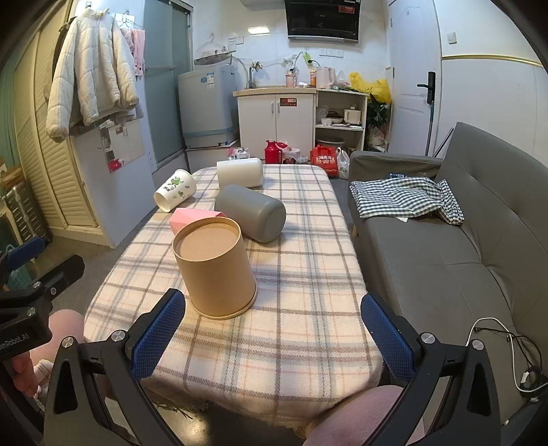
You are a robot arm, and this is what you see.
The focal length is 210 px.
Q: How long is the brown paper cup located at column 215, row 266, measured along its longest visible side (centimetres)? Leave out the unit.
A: 12.2
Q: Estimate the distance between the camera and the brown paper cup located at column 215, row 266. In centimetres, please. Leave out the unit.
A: 18.6
